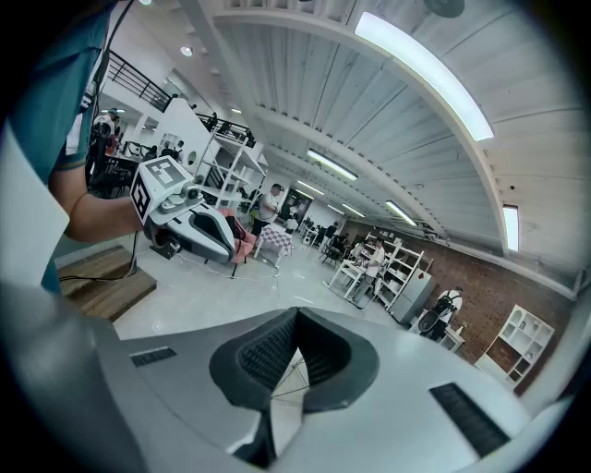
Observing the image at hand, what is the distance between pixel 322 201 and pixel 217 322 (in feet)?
22.891

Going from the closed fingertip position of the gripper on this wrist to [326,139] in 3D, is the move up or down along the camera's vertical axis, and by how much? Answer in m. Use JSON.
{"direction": "up", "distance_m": 2.469}

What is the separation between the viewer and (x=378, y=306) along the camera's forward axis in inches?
171.71

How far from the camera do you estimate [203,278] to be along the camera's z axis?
2.125 m

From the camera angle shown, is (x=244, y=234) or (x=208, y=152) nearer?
(x=244, y=234)

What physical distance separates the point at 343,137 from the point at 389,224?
18.990 feet

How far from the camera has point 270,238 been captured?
3.689 m

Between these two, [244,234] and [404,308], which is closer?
[244,234]

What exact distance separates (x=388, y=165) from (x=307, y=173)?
4.394 m

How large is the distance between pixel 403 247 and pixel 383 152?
4650 millimetres

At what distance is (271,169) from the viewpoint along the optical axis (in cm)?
690.4

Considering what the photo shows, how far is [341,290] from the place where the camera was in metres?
4.414

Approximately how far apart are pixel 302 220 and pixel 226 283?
5.825m

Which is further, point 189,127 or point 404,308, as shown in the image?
point 189,127

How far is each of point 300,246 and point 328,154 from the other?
4.841 meters

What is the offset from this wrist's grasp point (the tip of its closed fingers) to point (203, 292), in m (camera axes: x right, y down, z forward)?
(-1.461, 0.819, 1.758)

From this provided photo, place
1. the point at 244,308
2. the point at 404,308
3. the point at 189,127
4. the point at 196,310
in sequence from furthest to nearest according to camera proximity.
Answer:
the point at 189,127 → the point at 404,308 → the point at 244,308 → the point at 196,310

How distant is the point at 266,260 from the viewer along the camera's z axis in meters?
4.090

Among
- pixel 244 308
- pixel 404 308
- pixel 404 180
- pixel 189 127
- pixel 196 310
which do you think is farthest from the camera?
pixel 189 127

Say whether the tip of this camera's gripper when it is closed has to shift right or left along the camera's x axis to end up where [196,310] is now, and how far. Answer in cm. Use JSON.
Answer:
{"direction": "left", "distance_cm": 135.0}

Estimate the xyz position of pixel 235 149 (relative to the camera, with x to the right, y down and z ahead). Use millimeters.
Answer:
(-1356, -1961, 2648)

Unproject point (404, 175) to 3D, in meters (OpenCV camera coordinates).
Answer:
(2.645, -1.533, 2.757)

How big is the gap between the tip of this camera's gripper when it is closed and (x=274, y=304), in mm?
2665

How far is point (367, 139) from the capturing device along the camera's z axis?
2.384 m

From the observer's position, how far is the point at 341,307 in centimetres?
336.3

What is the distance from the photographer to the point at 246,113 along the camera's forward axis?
293.2 centimetres

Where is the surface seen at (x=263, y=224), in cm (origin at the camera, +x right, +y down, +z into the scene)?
(-98.5, -38.9, 404.6)
